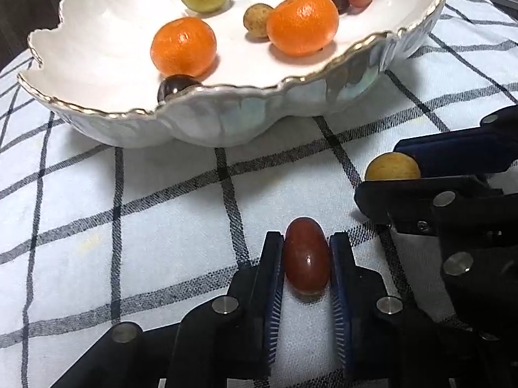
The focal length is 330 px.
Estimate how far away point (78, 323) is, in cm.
11.3
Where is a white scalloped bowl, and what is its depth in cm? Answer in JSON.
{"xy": [223, 119], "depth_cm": 11.7}
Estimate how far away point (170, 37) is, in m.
0.185
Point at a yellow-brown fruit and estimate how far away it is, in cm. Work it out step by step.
Location: (391, 167)
Edge pixels: (368, 166), (418, 166)
Size in pixels = 418 − 368 = 50 px
True size ≈ 2.1 cm
Distance = focal length × true size ÷ size in pixels = 330 × 2.1 ÷ 50 = 13.9 cm
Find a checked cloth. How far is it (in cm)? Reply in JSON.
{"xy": [92, 221], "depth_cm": 15.0}
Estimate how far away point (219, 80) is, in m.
0.205
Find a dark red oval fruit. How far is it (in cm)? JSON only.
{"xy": [306, 263], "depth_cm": 11.1}
